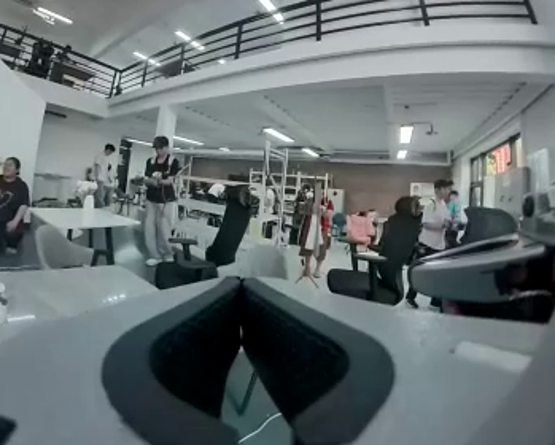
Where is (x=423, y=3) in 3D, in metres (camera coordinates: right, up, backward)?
(1.831, 2.335, -1.854)

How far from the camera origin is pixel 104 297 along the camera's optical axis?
27.97 inches

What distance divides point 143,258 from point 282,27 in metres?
4.06

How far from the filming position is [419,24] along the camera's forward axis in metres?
2.00

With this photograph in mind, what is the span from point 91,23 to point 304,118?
7.61m

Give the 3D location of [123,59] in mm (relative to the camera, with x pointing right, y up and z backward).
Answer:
(-5558, 5702, -6186)

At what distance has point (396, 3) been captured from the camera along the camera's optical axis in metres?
2.09

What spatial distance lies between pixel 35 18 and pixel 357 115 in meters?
9.36

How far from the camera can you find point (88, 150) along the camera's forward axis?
196.28 inches

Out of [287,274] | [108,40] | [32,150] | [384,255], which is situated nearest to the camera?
[287,274]

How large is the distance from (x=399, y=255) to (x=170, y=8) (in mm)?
6289

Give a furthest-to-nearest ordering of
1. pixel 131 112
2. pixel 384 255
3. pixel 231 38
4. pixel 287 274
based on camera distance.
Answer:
pixel 131 112 > pixel 231 38 > pixel 384 255 > pixel 287 274

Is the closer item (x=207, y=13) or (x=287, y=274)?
(x=287, y=274)

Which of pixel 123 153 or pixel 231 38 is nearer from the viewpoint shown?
pixel 231 38

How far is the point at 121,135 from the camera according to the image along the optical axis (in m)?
5.74

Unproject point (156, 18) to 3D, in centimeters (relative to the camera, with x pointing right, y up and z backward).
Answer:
(-283.8, 481.4, -390.4)

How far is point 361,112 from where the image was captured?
4082 millimetres

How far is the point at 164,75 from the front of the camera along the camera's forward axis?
4047 mm

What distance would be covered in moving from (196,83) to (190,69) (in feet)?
3.61

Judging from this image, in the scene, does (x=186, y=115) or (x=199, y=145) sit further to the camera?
(x=199, y=145)

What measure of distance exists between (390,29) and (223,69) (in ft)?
7.28

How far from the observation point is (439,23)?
1922 mm

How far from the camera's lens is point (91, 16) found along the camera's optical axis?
418.1 centimetres
